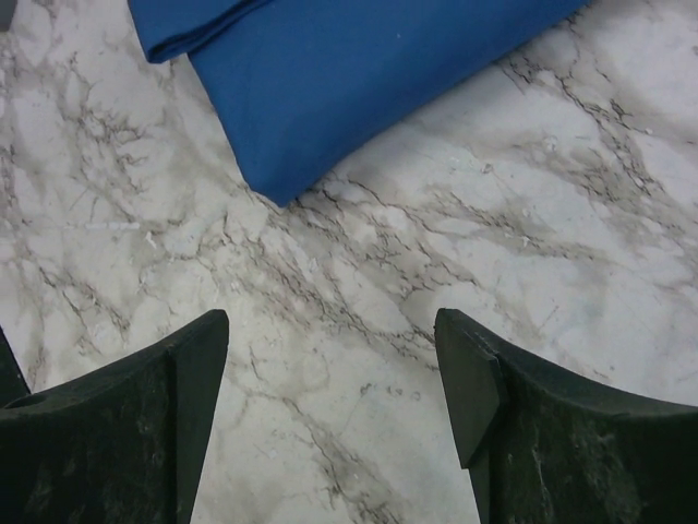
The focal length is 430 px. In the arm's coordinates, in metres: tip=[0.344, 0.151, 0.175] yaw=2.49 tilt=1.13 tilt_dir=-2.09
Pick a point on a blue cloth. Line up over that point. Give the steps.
Blue cloth: at (307, 79)
Where the gripper would land: (401, 340)
Gap right in the image: about -0.045 m
Gap up in the image: about 0.167 m
Image right, in the arm's axes = (cos(yaw), sin(yaw)) = (cos(2.49), sin(2.49)) = (-0.795, 0.606)
Image up, in the arm's axes = (-sin(yaw), cos(yaw)) = (-0.606, -0.795)
Move = gap right * image right + gap up * image up = -0.045 * (-0.795, 0.606) + 0.167 * (-0.606, -0.795) = (-0.065, -0.160) m
Target = tip + move = (0.344, 0.151) + (-0.065, -0.160) = (0.279, -0.009) m
Length of the move = sqrt((-0.065)^2 + (-0.160)^2) = 0.173 m
Lined up before the move (within 0.02 m)? 0.173 >= 0.02, so no
